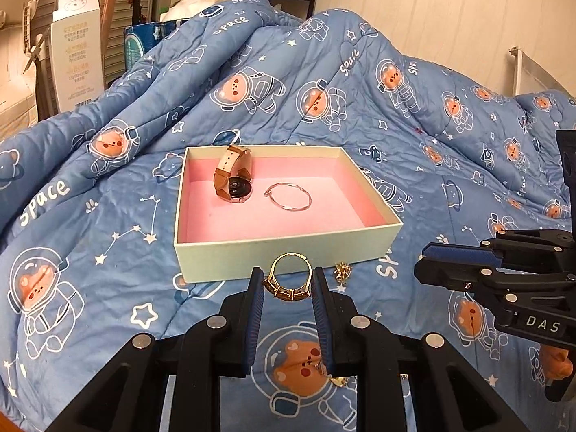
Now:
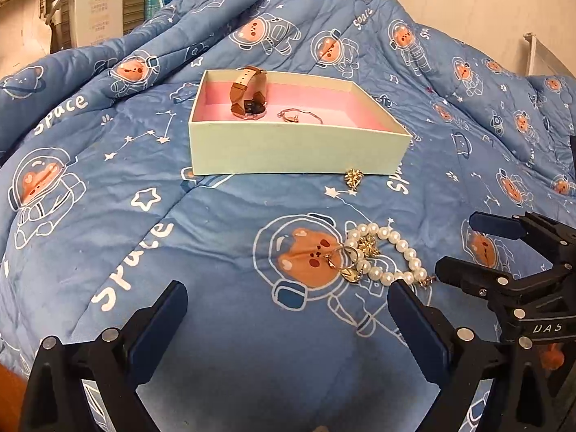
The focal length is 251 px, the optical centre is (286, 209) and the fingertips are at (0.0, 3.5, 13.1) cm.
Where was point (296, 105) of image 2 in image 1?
[283, 177]
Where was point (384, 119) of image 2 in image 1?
[373, 199]
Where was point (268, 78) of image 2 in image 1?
[253, 154]
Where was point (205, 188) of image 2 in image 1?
[198, 300]
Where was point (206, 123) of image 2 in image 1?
[190, 244]
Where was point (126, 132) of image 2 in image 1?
[112, 227]
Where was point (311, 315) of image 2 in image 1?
[304, 420]
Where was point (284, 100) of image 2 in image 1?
[270, 173]
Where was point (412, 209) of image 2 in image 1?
[400, 294]
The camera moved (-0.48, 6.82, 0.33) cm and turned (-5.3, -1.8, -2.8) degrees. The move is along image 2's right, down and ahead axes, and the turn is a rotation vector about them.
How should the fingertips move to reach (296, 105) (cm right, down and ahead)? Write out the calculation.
In image 1: (283, 177)
Lens distortion: too large to triangulate
Estimated depth ≈ 31.9 cm
Right of the camera ≈ 1.5 cm
Down from the camera ≈ -14.1 cm
From the fingertips = (right, down, depth) − fingertips = (1.5, -14.1, 31.9) − (0.0, 3.5, 13.1) = (1.5, -17.6, 18.8) cm
Is that point where the fingertips would close? no
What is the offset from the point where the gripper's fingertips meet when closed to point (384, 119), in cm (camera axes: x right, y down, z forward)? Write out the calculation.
In image 1: (373, 199)
Lens distortion: too large to triangulate
Estimated depth ≈ 24.7 cm
Right of the camera ≈ 10.8 cm
Down from the camera ≈ -9.9 cm
From the fingertips = (right, down, depth) − fingertips = (10.8, -9.9, 24.7) − (0.0, 3.5, 13.1) = (10.8, -13.4, 11.6) cm
Is that point where the fingertips would close? no
